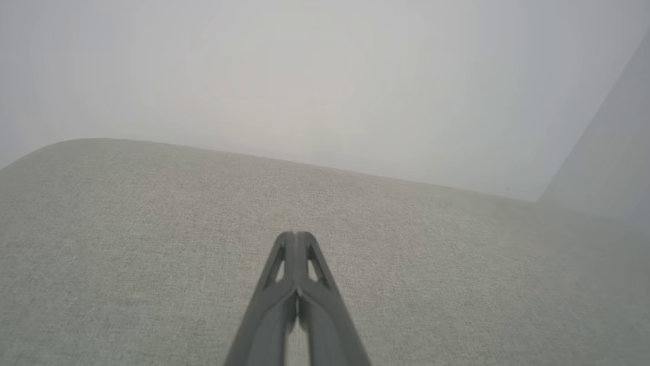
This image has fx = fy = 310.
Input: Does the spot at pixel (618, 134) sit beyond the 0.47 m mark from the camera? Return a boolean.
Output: true
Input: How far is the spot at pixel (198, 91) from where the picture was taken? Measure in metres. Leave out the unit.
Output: 0.587
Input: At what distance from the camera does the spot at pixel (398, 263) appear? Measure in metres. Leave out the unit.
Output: 0.306
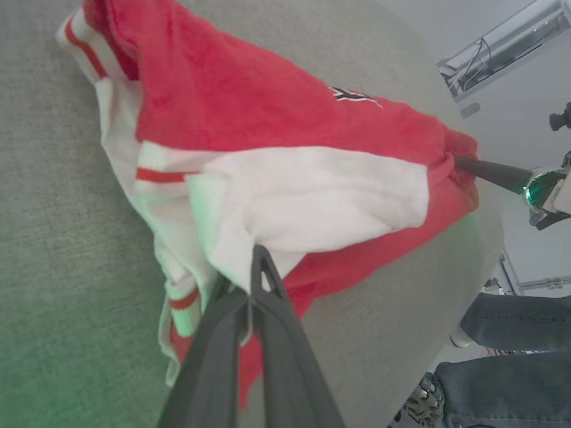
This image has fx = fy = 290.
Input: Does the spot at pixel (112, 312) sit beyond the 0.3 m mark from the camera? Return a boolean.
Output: false
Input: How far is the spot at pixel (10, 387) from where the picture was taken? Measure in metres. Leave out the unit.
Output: 0.078
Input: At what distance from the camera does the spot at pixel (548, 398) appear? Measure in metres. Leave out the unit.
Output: 0.516
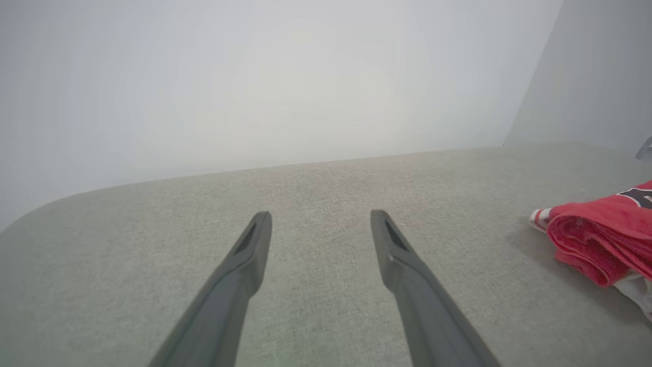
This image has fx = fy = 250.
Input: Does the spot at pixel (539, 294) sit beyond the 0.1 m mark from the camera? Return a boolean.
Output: true
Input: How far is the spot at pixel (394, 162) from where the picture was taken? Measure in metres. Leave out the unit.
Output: 0.396
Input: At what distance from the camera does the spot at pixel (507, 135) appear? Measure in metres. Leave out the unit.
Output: 0.717
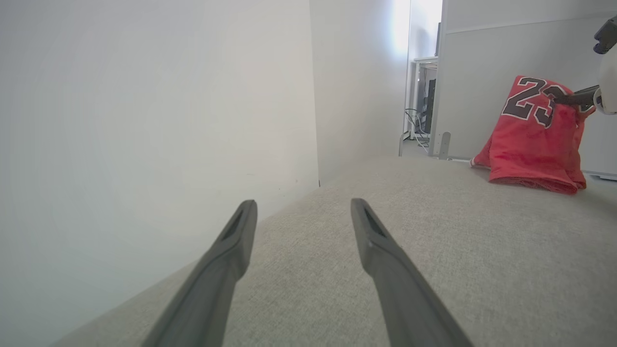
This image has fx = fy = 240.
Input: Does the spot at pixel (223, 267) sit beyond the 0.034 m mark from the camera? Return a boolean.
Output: true
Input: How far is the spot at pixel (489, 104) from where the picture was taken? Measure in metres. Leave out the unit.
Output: 1.195
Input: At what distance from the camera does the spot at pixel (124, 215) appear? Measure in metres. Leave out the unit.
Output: 0.322
